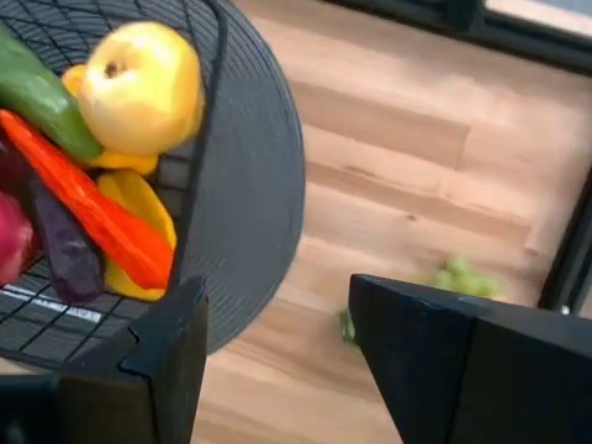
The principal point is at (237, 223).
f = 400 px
**Question:** Please report the offset of the green cucumber from the fingertips as a signed x, y, z triple in cm along the camera axes x right, y down, z forward.
**Answer:** (-15.3, -10.9, 12.8)

**Question:** Give the coordinates of the yellow pear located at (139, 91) relative to where the fingertips meet when the gripper is closed, in cm, camera axes x right, y down, z forward.
**Answer:** (-6.7, -9.0, 10.4)

